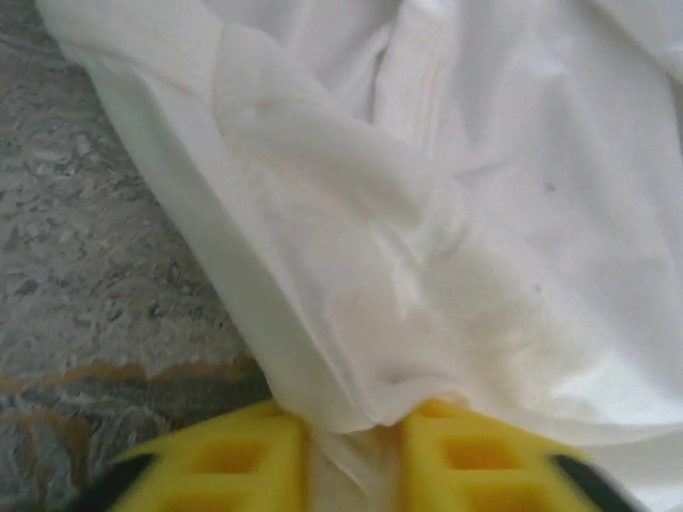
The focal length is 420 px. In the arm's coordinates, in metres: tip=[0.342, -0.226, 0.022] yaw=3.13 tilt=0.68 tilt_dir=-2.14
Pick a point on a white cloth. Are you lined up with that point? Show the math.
White cloth: at (423, 194)
Spot straight below the gripper: (352, 414)
Error right in the picture ≈ 0.012 m
Error up in the picture ≈ 0.048 m
Picture right, in the arm's axes = (cos(yaw), sin(yaw)) = (cos(3.13), sin(3.13)) = (-1.000, 0.012)
Picture up, in the arm's axes = (-sin(yaw), cos(yaw)) = (-0.012, -1.000)
Move = error right × picture right + error up × picture up = 0.012 × (-1.000, 0.012) + 0.048 × (-0.012, -1.000) = (-0.013, -0.048) m
Target = tip + move = (0.342, -0.226) + (-0.013, -0.048) = (0.329, -0.274) m
Length of the move = √((-0.013)² + (-0.048)²) = 0.050 m
Lined up (within 0.02 m)? 0.050 ≥ 0.02, so no
